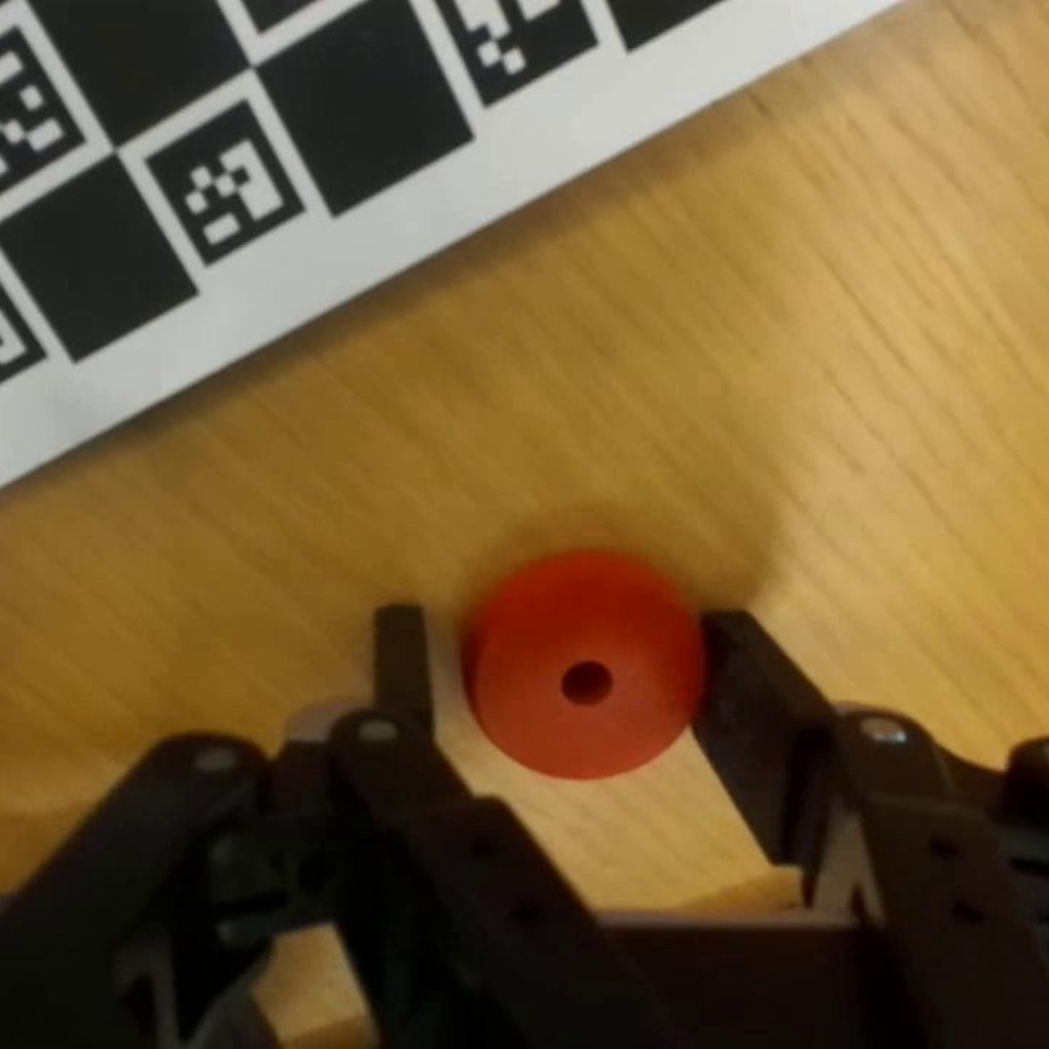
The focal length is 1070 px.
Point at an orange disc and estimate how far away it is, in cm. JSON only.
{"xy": [582, 643], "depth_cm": 15.2}
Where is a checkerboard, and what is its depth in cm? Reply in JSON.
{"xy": [57, 194], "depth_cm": 13.6}
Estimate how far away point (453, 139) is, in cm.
13.1
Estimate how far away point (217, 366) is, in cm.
14.3
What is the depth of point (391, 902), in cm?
10.3
